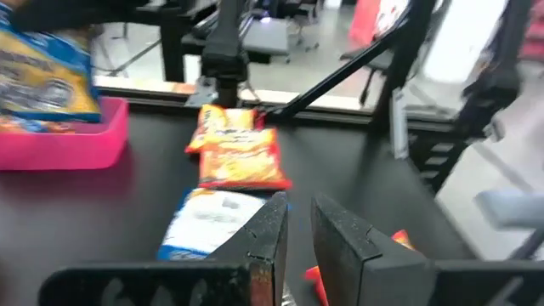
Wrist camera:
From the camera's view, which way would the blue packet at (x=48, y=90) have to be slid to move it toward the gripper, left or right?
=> Right.
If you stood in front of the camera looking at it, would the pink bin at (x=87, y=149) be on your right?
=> Yes.
